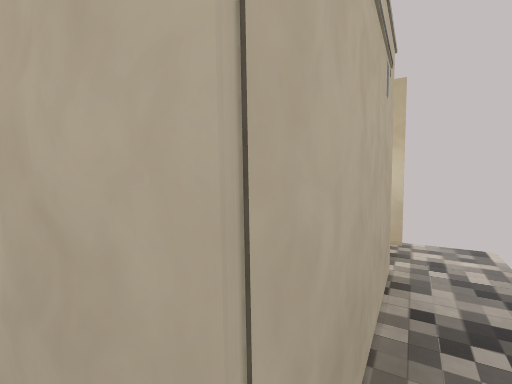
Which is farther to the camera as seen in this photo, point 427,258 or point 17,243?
point 427,258

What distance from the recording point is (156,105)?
1.388 ft

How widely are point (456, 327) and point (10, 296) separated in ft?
8.735

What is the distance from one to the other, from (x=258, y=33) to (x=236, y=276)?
1.275 feet

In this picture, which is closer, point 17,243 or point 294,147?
point 294,147

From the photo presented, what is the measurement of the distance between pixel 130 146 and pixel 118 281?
261 mm

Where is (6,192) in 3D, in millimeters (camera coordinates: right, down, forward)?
(-718, 1, 768)

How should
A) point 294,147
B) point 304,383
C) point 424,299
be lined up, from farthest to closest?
point 424,299 > point 304,383 > point 294,147

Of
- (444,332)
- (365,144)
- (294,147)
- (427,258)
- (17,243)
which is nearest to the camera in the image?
(294,147)

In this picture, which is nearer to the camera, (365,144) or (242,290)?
(242,290)

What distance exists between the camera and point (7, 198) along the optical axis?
76.8cm

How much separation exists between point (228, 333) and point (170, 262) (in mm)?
142

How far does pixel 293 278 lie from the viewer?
1.930 ft

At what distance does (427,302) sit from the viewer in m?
2.401

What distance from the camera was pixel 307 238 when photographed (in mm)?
660

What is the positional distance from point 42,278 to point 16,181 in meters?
0.273

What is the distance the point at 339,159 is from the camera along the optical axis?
918 millimetres

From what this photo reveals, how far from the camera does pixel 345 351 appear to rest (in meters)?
1.095

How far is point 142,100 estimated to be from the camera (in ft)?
1.440

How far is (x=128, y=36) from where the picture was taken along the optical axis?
1.458 ft

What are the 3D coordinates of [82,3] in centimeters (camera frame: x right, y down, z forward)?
(-32.7, -35.6, 50.4)

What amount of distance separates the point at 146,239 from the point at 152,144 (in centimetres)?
16.3

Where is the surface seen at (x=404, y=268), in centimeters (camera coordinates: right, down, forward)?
(179.1, 92.3, 322.0)
